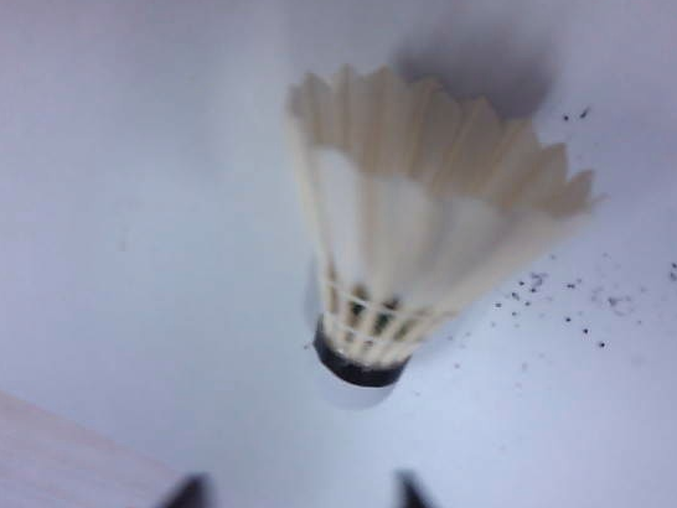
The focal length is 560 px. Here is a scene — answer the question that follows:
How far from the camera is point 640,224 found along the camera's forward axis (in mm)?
152

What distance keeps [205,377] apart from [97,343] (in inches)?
1.34

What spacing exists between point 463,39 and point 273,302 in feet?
0.291

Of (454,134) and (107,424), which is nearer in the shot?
(454,134)

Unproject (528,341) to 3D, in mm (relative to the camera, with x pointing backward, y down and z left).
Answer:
(-166, 26, -57)

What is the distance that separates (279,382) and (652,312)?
0.113m

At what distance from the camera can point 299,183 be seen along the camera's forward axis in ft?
0.507

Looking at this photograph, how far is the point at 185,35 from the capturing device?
0.143 m

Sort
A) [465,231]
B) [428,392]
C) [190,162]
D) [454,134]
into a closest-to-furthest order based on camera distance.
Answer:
[465,231] < [454,134] < [190,162] < [428,392]

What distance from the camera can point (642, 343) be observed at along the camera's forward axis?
0.164m

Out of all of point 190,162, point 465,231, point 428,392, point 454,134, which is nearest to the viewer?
point 465,231

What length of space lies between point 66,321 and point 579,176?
15.3 cm

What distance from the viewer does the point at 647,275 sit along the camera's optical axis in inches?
6.17

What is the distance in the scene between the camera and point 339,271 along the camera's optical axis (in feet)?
0.407

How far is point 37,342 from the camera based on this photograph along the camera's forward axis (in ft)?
0.582

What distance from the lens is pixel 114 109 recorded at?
0.495 ft

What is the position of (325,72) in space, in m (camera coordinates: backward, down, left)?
(-0.144, -0.046, 0.003)

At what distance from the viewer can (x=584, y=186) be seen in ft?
0.475

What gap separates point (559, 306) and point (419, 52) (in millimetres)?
82

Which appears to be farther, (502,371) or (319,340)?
(502,371)

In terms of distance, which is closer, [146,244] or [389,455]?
[146,244]

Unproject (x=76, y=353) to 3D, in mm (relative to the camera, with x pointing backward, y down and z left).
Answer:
(-178, 31, 81)

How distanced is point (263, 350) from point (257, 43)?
8.7 centimetres
